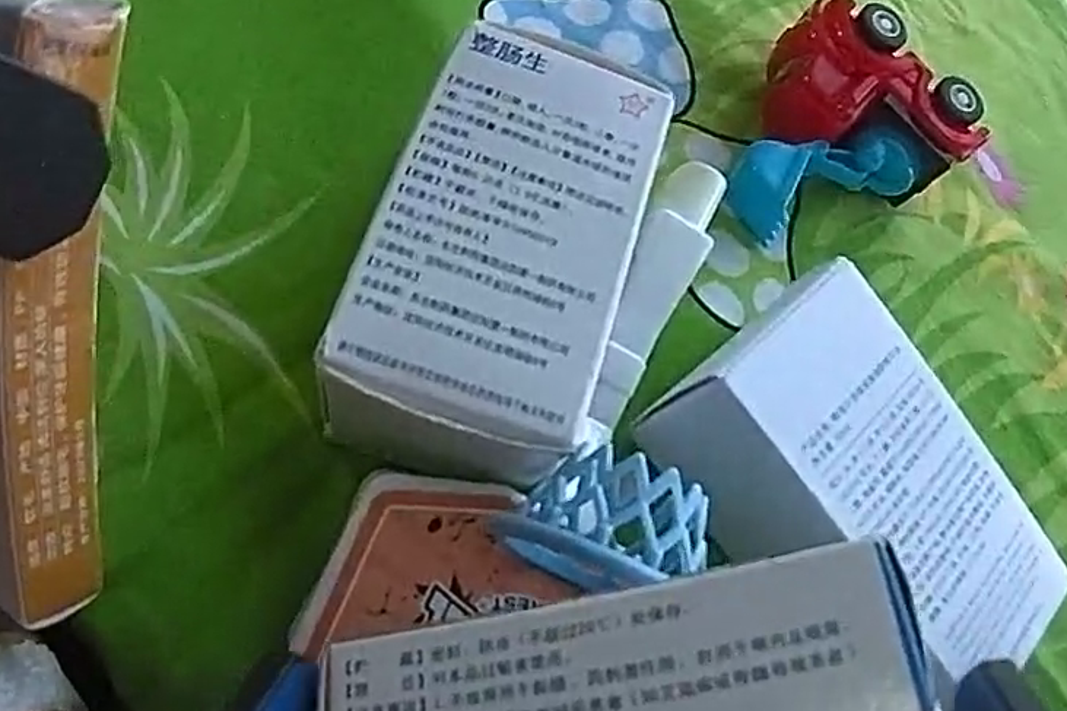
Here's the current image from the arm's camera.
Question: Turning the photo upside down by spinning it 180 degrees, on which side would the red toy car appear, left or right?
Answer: Left.

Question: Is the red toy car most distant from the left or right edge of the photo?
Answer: Left.

